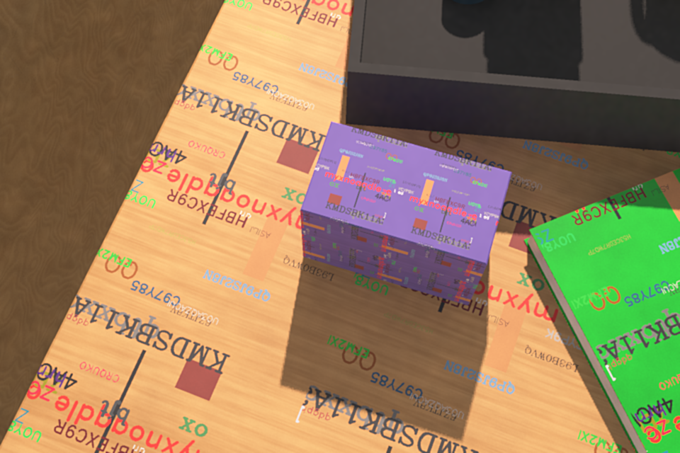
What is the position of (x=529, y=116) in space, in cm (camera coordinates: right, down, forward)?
(12.9, -7.5, 68.7)

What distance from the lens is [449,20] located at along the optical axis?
2.460ft

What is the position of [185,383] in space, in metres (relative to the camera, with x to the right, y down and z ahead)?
(-0.100, 0.101, 0.653)

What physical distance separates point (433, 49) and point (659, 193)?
0.628 feet

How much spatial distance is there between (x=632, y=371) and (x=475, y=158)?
0.182 meters

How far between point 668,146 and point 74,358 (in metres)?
0.431

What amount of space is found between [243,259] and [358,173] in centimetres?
11.7

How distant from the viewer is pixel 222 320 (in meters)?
0.668

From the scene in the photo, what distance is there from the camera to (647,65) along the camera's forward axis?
2.423ft

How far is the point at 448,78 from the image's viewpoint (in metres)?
0.650

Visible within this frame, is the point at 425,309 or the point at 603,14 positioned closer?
the point at 425,309

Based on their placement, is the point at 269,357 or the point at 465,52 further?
the point at 465,52

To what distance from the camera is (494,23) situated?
750 millimetres

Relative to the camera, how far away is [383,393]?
65.2 centimetres

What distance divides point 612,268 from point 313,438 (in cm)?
22.4

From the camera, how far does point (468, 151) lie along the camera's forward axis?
0.715 metres

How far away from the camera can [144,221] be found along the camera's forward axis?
2.272ft

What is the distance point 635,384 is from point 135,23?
0.665m

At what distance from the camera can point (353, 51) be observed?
2.155ft

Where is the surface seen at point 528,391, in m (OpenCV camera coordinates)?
(0.122, 0.107, 0.654)
